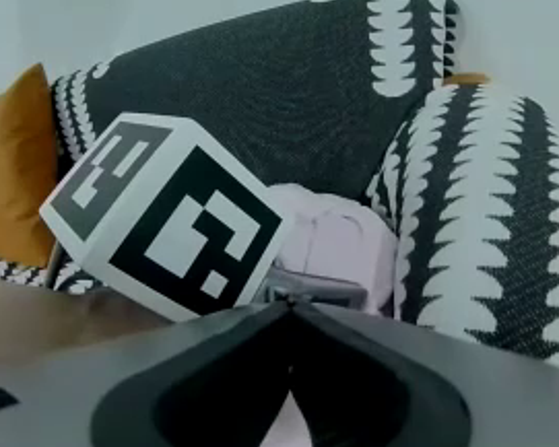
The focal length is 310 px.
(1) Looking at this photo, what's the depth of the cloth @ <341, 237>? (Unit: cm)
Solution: About 24 centimetres.
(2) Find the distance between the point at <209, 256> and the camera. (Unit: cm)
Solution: About 12 centimetres.
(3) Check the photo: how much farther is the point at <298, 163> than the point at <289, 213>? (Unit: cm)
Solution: About 23 centimetres.
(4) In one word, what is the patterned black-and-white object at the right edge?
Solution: cushion
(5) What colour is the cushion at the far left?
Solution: mustard orange
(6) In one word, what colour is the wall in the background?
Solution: white
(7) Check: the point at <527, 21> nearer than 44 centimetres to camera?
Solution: Yes.
